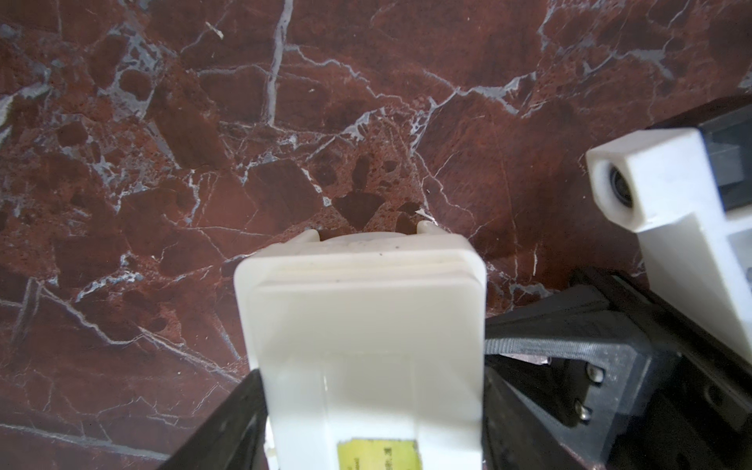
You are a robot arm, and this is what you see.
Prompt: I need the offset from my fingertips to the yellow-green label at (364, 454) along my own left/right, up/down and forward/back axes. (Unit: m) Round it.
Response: left 0.00 m, down 0.01 m, back 0.02 m

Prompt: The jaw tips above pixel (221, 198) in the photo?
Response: no

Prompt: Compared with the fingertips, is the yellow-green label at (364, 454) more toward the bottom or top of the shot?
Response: bottom

